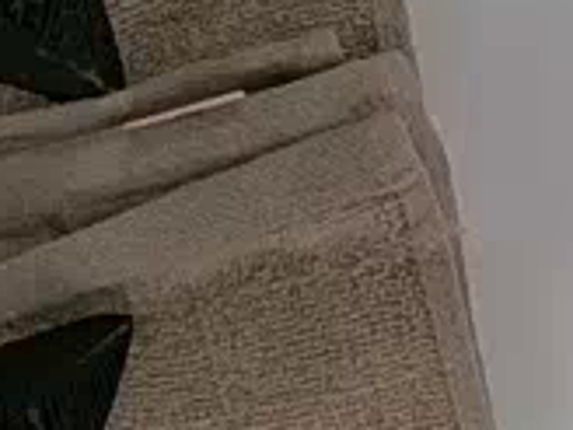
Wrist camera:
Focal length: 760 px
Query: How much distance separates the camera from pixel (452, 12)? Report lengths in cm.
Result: 20.0 centimetres
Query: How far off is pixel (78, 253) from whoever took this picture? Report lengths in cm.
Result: 19.5 centimetres
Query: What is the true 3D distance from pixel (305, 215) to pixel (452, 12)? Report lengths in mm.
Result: 69 millimetres
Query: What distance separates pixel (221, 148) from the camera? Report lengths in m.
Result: 0.190 metres
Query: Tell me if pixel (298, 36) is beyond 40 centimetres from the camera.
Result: no
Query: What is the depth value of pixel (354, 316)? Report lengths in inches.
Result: 7.6 inches
